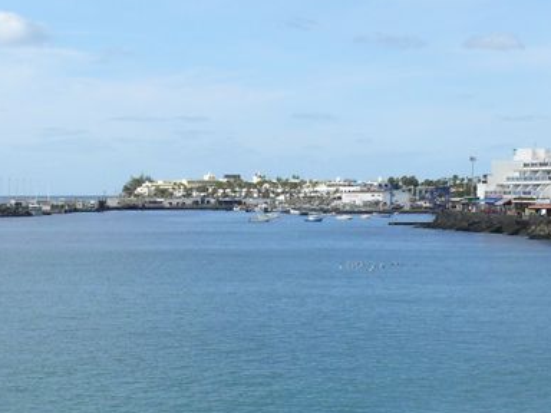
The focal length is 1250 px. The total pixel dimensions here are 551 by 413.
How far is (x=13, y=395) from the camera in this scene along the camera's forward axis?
1627 inches

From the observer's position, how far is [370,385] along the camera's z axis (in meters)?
44.4

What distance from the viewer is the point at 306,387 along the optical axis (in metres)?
43.5

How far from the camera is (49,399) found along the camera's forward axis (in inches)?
1605

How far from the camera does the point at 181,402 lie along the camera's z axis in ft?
135
